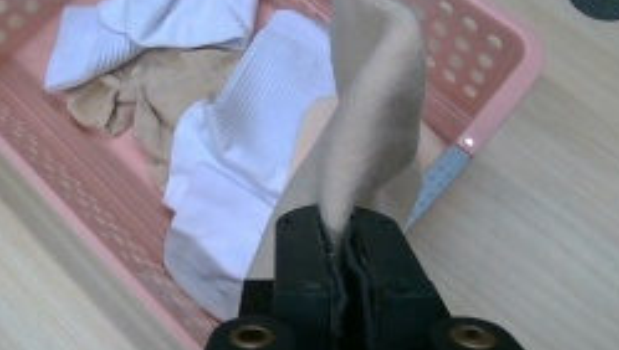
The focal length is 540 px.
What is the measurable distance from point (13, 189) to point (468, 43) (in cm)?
28.9

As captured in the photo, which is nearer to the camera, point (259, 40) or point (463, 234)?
point (463, 234)

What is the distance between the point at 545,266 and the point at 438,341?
26.1 centimetres

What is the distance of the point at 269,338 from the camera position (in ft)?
0.235

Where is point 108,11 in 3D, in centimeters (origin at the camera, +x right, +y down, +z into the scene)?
(-13.1, -10.6, 35.2)

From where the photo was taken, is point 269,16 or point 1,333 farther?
point 269,16

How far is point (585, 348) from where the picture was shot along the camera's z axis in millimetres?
288

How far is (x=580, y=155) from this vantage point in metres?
0.324

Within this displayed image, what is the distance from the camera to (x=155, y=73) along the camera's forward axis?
0.338 m

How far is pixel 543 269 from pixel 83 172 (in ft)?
0.924

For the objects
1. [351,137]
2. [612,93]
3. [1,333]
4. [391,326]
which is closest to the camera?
[391,326]

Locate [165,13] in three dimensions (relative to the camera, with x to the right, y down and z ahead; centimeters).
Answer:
(-9.1, -10.1, 34.4)

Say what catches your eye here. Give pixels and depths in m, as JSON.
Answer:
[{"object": "beige sock", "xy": [371, 95], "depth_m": 0.114}]

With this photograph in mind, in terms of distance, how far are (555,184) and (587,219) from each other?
0.026 metres

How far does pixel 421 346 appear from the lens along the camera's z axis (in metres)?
0.077

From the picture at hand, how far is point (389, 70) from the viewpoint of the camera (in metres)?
0.113

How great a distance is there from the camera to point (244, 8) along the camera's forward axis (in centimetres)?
34.7

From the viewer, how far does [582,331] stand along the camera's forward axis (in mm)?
291
